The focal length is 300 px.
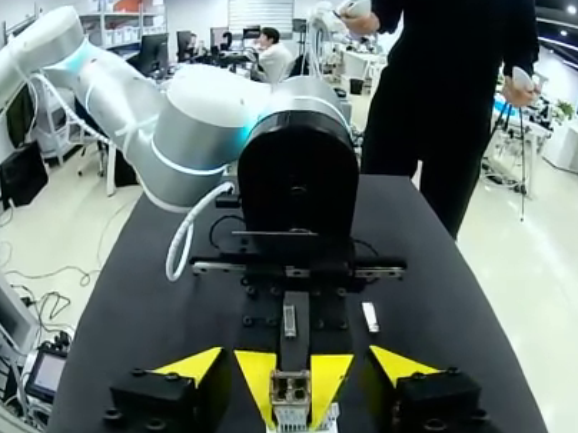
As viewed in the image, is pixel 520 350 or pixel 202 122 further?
pixel 520 350

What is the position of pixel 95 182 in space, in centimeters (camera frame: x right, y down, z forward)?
(-182.7, -36.3, 242.6)

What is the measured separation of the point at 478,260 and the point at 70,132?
3.60 metres

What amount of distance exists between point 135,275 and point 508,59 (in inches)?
41.23

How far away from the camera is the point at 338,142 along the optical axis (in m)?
0.16

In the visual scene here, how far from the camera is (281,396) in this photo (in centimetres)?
12.2

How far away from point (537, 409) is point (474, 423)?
1.276 ft

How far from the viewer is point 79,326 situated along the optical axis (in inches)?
15.04

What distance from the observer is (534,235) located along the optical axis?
5.923ft

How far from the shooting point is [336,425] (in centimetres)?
27.8

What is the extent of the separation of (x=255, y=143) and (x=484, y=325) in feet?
1.42

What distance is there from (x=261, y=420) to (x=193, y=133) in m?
0.32

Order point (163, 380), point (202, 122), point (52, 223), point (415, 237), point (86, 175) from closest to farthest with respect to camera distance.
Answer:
point (163, 380)
point (202, 122)
point (415, 237)
point (52, 223)
point (86, 175)

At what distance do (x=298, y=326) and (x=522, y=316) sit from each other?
5.100ft

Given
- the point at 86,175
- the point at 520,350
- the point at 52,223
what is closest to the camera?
the point at 520,350

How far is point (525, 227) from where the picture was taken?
1.87 meters

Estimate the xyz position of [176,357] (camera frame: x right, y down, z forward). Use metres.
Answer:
(-0.153, 0.185, 0.353)

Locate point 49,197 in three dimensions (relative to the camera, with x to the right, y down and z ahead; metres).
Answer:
(-2.340, -0.246, 2.268)

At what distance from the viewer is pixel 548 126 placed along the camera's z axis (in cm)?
195.8

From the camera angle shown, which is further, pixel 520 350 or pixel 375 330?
pixel 520 350

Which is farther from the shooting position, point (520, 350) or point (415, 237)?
point (520, 350)

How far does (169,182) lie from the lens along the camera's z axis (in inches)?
13.12

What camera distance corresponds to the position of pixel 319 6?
186.3 cm
